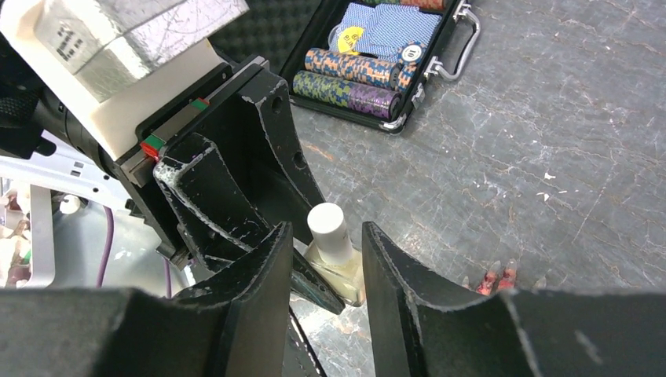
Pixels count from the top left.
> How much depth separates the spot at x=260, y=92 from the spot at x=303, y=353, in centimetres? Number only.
28.8
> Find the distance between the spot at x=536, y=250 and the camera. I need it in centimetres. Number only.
36.7
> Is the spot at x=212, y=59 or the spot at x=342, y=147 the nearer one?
spot at x=212, y=59
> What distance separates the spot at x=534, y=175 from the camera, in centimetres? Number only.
39.2
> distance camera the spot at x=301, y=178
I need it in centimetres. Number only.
17.0
